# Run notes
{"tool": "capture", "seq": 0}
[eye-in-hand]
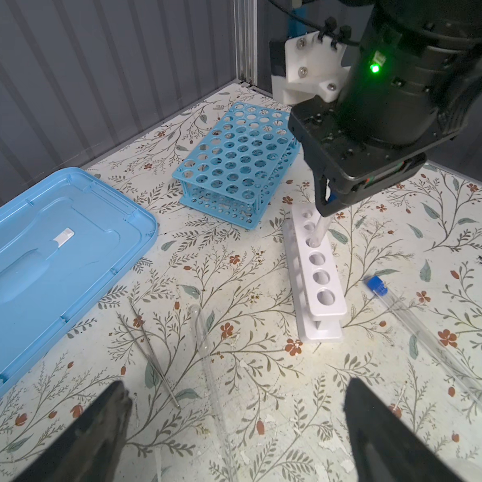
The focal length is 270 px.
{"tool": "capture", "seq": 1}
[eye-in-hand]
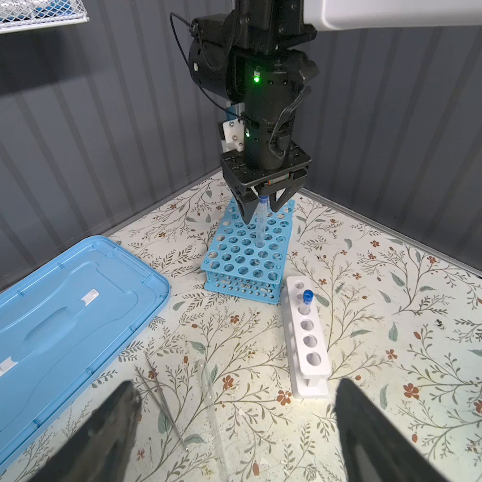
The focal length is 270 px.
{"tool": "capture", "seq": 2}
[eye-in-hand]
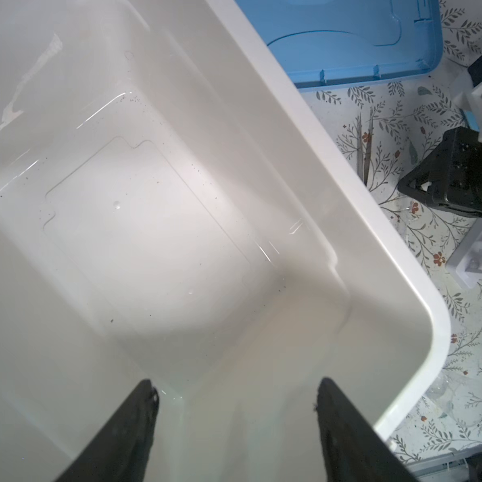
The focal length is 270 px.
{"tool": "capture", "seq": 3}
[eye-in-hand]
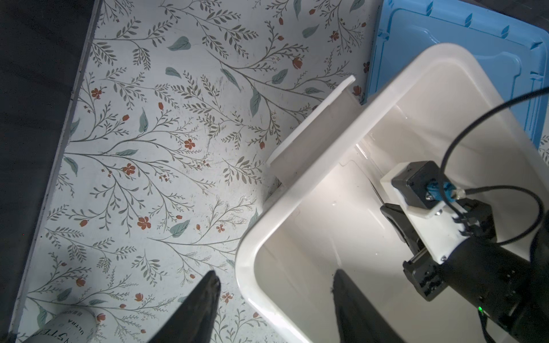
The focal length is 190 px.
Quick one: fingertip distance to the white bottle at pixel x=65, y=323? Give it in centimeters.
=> 33.5
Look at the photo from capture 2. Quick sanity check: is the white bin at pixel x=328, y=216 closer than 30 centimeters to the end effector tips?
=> yes
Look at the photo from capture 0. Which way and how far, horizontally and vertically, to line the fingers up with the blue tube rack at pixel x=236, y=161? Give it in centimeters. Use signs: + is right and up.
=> 0.8, 0.7
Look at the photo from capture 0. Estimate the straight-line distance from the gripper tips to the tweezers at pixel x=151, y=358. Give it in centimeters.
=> 23.4
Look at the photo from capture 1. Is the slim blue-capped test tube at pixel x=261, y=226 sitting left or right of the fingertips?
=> right
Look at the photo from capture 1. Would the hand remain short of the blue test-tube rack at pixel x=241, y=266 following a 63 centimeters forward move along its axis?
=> no
